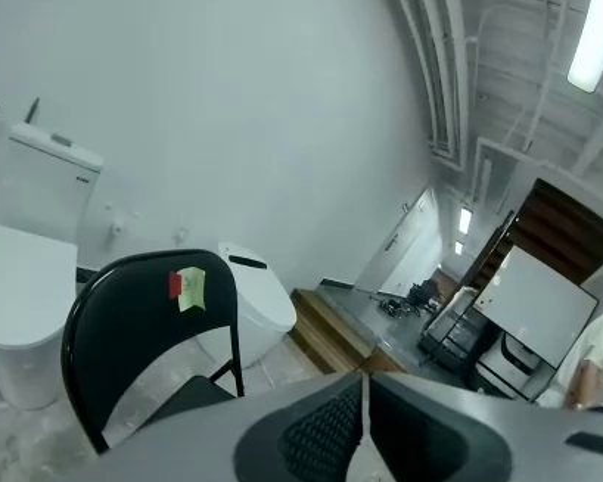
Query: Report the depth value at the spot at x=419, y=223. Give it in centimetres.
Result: 375.3 centimetres
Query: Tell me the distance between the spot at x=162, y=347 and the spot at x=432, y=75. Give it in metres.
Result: 2.494 metres
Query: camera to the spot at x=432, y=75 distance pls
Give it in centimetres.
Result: 155.5 centimetres
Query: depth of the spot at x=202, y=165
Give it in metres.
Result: 1.252 metres
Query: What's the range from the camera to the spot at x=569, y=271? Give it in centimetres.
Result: 145.2 centimetres
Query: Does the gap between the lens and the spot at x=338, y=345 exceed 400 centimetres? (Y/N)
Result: N
